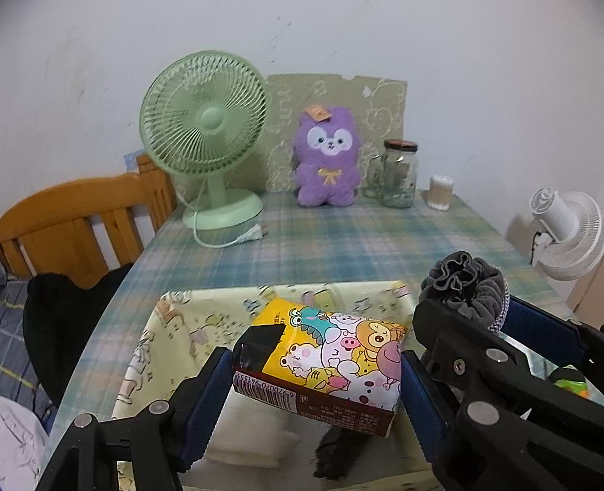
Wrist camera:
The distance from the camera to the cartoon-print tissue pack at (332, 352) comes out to 0.109 meters.
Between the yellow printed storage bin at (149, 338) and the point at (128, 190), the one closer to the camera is the yellow printed storage bin at (149, 338).
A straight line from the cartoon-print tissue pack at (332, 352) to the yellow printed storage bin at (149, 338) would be 0.138 meters long.
